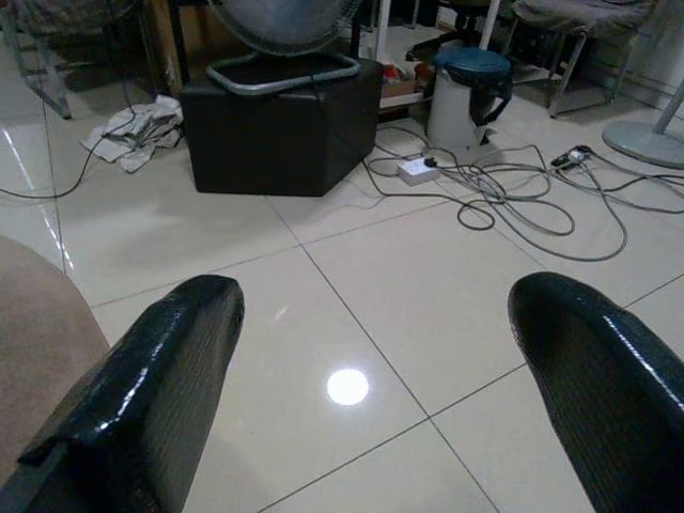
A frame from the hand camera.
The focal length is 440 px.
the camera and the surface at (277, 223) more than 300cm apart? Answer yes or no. no
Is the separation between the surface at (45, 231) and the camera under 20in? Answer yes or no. no
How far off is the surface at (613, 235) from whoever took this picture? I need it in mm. about 1313mm
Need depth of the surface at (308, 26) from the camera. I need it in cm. about 111.4cm
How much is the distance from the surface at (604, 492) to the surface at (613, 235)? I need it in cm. about 145.7cm
